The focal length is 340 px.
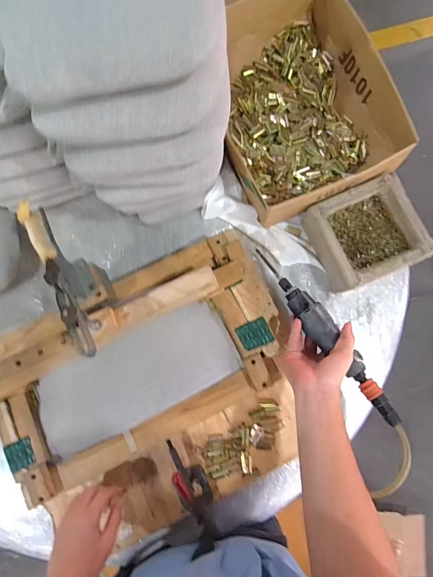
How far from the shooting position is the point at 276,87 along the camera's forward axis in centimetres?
72.8

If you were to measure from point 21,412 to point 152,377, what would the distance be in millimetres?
247

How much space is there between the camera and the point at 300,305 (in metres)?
0.591

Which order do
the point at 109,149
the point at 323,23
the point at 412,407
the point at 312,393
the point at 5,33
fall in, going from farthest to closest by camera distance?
the point at 412,407 → the point at 323,23 → the point at 312,393 → the point at 109,149 → the point at 5,33

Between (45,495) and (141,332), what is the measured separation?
307 millimetres

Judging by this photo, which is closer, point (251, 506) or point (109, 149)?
point (109, 149)

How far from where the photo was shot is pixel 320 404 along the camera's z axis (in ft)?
1.550

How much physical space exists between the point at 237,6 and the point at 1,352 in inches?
30.42

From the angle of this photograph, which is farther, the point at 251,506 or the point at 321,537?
the point at 251,506

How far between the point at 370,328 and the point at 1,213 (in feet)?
2.411

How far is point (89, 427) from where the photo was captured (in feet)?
1.923

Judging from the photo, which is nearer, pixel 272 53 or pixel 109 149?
pixel 109 149

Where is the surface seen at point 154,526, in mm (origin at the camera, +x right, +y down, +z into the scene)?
(-111, 425, 605)

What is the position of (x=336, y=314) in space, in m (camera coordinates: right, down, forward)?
(0.231, 0.050, 0.658)

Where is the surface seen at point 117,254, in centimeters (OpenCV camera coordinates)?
(-20.4, -7.0, 69.4)

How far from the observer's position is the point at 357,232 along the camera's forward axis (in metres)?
0.666

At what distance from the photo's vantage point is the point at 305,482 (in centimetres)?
44.2

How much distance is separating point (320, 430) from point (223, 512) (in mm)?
291

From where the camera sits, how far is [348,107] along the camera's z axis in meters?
0.690

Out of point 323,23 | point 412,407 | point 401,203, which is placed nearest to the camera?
point 401,203

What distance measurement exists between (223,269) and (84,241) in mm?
313

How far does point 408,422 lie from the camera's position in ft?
4.983

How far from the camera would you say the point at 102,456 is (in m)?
0.579
